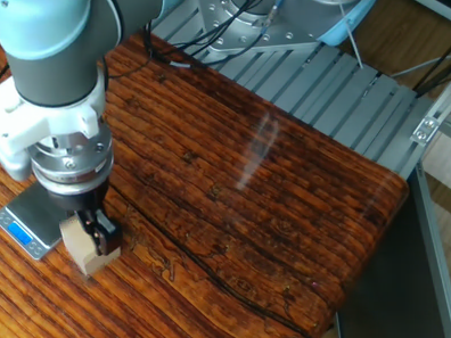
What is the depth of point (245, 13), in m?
0.998
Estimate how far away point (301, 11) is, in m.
0.900
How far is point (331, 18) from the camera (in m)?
0.870
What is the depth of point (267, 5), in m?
0.953
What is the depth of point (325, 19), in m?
0.877
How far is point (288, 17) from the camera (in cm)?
93.6
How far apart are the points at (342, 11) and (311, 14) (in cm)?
5.0
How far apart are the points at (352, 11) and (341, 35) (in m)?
0.043
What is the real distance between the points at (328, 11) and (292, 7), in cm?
7.2
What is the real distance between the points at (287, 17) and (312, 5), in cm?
8.0
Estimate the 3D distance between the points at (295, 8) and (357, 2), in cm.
10.2
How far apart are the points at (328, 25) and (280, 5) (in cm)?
9.4
